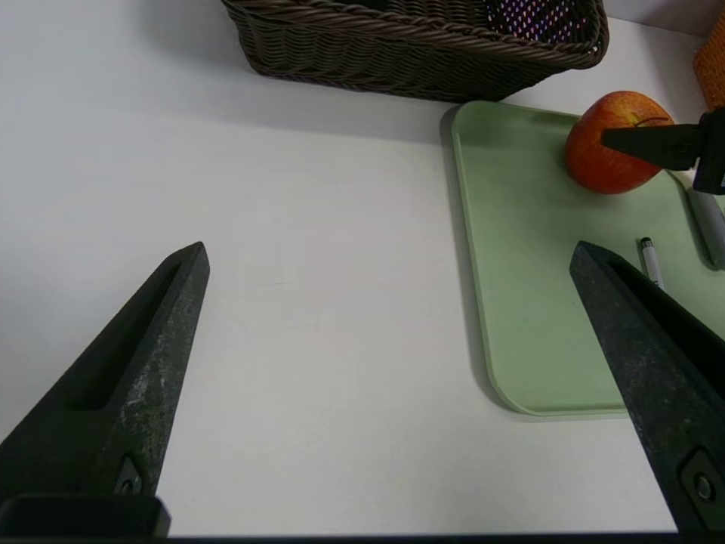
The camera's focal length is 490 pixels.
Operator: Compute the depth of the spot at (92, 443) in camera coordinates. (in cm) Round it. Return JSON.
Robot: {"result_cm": 7}
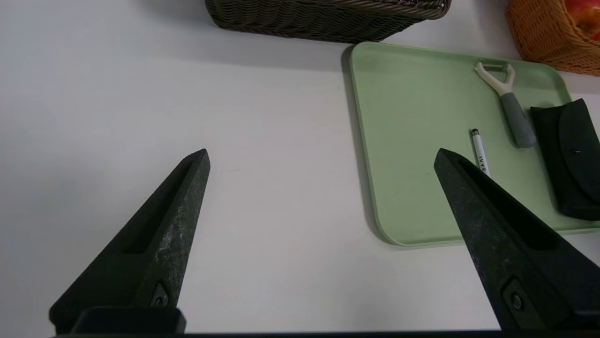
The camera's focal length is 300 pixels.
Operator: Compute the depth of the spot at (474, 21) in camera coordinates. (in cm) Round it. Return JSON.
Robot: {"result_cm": 49}
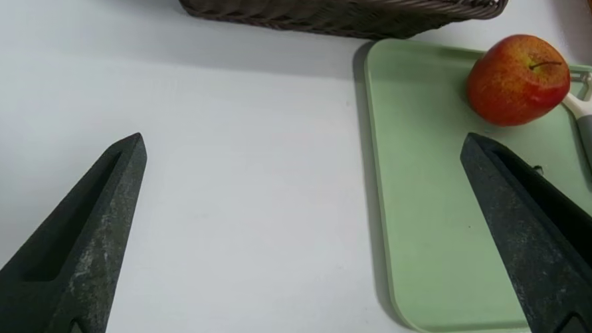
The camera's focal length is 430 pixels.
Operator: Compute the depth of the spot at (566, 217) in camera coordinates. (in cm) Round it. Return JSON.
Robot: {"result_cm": 9}
